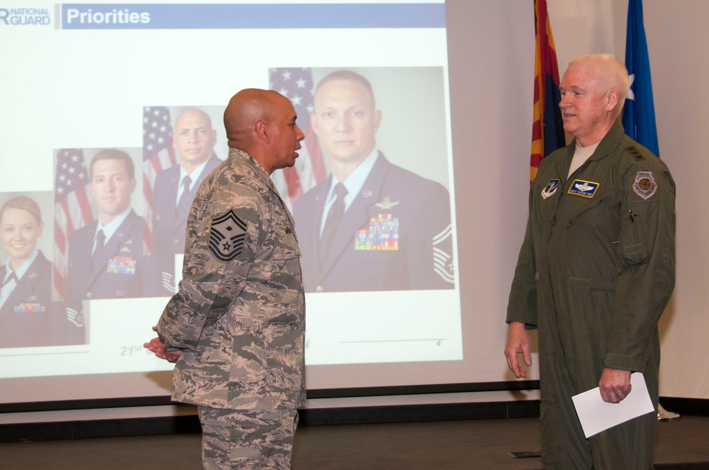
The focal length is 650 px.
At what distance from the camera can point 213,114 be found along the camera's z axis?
12.3ft

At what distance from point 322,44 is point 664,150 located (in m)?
2.20

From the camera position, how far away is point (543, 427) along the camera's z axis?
1737mm

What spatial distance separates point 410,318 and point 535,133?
1.29 meters

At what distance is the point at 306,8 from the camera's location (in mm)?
3850

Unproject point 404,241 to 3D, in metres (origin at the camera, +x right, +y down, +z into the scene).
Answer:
(0.29, 0.04, 3.75)

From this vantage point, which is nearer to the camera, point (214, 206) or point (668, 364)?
point (214, 206)

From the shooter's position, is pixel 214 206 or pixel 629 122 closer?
pixel 214 206

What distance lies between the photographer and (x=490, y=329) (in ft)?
12.4

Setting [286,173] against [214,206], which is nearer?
[214,206]

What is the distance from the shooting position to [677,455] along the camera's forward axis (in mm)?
2610

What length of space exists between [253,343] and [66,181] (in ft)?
8.18

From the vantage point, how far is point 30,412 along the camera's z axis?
3.66 m

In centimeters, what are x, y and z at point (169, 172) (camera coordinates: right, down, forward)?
(-104, -35, 368)

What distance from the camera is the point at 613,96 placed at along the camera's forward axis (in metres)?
1.77

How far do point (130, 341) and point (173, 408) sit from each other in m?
0.46

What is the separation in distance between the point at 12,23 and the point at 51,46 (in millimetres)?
252

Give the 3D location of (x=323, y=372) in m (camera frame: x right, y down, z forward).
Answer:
(-0.17, 0.78, 3.67)

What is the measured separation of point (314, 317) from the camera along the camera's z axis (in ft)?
12.0

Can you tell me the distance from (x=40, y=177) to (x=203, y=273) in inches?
100

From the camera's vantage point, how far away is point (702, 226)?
3.71 meters
